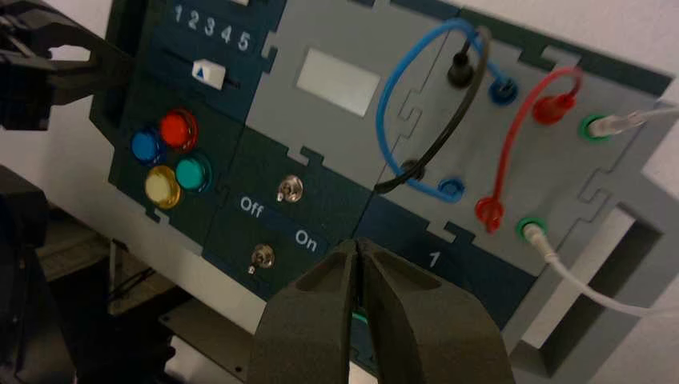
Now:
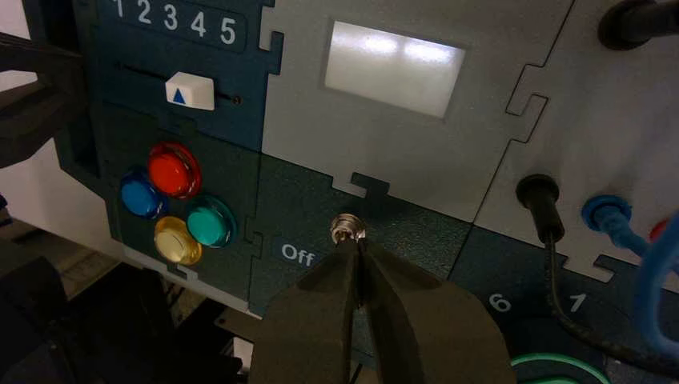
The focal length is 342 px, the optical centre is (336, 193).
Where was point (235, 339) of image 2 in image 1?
[174, 337]
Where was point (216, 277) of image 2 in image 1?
[184, 222]
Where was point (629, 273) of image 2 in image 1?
[466, 237]
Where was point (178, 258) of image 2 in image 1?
[159, 200]
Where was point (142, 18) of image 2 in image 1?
[191, 25]
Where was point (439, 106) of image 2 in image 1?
[361, 108]
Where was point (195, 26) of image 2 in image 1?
[224, 35]
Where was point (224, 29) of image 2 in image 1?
[242, 40]
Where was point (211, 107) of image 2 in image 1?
[219, 87]
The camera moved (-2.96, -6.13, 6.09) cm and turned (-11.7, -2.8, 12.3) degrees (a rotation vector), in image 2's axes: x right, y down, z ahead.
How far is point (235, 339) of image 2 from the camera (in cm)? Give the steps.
Match in image 1: (174, 337)
Lens distortion: small
Without the rotation = (174, 337) rotated by (11.7, 2.8, -12.3) degrees = (228, 285)
Disparity in y = 285 - 339 = -54 px
Pixels from centre = 285 - 193 = 92 px
Depth = (focal length × move down - pixels from centre × move ahead) / disparity = (342 × (-6.13) - 92 × 6.09) / (-54) = (-2096.46 - 560.28) / (-54) = -2656.74 / (-54) = 49.2 cm
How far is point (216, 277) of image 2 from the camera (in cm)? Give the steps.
Match in image 1: (184, 222)
Lens distortion: small
Without the rotation = (184, 222) rotated by (11.7, 2.8, -12.3) degrees = (206, 182)
Disparity in y = 182 - 277 = -95 px
Pixels from centre = 182 - 193 = -11 px
Depth = (focal length × move down - pixels from centre × move ahead) / disparity = (342 × (-6.13) - (-11) × 6.09) / (-95) = (-2096.46 - (-66.99)) / (-95) = -2029.47 / (-95) = 21.4 cm
